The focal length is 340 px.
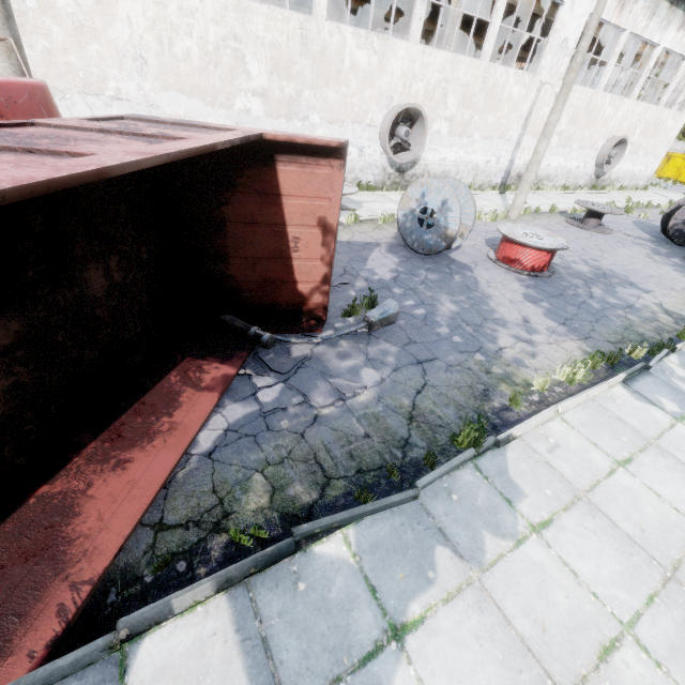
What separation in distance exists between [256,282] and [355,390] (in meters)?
2.45

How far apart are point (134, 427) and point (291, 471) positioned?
77.9 inches

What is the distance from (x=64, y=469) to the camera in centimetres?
363

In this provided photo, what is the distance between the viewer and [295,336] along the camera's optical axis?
20.5 ft

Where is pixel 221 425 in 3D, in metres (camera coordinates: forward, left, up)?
(4.49, 1.59, -1.09)

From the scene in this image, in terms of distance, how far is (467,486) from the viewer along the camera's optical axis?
4242 mm

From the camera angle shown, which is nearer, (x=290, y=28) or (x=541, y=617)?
(x=541, y=617)

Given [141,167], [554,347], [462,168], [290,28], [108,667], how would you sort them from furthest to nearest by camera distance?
[462,168], [290,28], [554,347], [108,667], [141,167]

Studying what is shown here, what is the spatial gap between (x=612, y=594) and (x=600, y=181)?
30.5 metres

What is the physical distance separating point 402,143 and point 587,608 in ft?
55.1

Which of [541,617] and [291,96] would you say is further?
[291,96]

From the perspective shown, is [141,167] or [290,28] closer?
[141,167]

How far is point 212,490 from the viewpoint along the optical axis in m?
3.79

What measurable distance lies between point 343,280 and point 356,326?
2.15m

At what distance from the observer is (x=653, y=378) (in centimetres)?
659

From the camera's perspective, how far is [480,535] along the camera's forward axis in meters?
3.78

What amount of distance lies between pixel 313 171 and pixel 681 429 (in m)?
7.14

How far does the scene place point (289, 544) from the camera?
10.9 feet

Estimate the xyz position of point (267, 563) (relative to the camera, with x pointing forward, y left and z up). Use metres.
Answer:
(3.22, 0.71, -2.08)

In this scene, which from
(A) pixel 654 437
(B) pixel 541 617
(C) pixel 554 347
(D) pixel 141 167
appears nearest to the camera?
(D) pixel 141 167

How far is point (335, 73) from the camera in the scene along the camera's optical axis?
12.5m

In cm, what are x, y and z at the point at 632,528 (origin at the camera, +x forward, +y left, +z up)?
(409, -345, -222)

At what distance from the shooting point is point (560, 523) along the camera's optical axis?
13.1 ft
